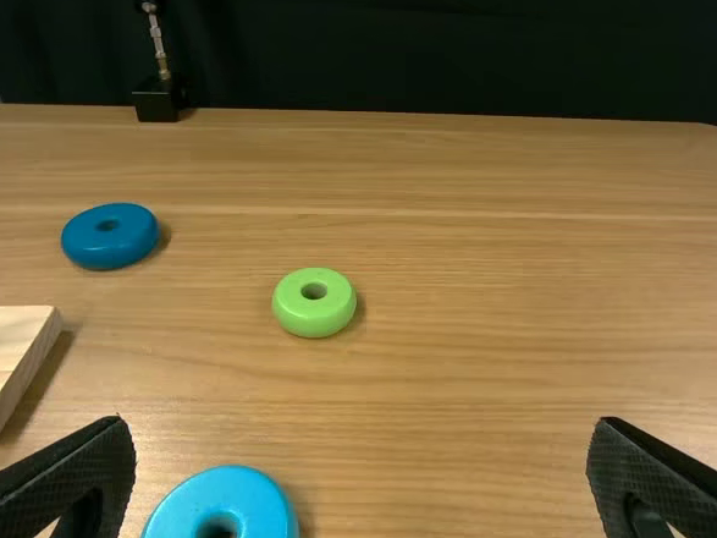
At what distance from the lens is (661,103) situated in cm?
67.9

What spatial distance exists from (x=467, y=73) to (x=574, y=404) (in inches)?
21.09

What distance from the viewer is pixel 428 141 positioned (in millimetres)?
525

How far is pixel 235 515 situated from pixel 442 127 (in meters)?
0.472

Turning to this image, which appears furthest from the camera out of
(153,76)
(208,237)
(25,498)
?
(153,76)

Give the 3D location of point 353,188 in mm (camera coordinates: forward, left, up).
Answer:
(441, 4, 74)

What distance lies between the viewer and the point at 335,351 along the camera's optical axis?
0.290 m

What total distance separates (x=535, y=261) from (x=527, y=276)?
23 millimetres

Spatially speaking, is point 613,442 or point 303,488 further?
point 303,488

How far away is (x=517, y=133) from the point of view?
1.792 feet

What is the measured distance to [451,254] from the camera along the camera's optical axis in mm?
367

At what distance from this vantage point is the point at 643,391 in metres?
0.271

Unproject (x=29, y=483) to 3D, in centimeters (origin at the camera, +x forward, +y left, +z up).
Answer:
(6.8, 4.7, -3.1)

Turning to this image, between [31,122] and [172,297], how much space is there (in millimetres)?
381

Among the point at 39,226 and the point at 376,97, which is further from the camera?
the point at 376,97

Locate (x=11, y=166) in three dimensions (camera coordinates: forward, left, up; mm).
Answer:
(459, 339, 100)

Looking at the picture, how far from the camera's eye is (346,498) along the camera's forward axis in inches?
8.68

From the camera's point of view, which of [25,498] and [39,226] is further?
[39,226]

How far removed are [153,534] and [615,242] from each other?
1.233 feet

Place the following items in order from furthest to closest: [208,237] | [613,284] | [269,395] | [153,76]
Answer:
[153,76] → [208,237] → [613,284] → [269,395]

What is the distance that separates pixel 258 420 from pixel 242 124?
15.57 inches

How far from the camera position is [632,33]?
0.626 meters

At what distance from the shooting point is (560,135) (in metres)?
0.549
